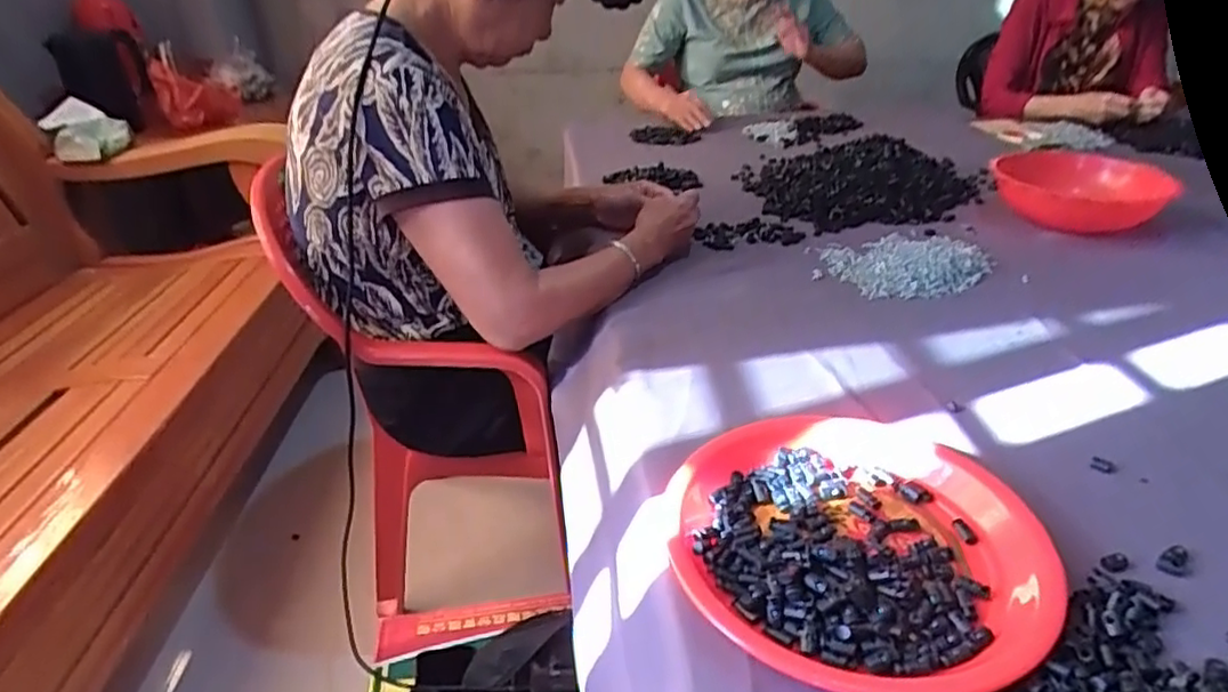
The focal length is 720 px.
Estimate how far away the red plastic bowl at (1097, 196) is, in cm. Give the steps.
Edge pixels: (989, 164), (1182, 192)
Actual span ~ 29.5 cm
Span in pixels = sqrt((1182 - 989)**2 + (192 - 164)**2) = 195 px
Depth = focal length * actual span / span in pixels = 720 * 29.5 / 195 = 108.9 cm
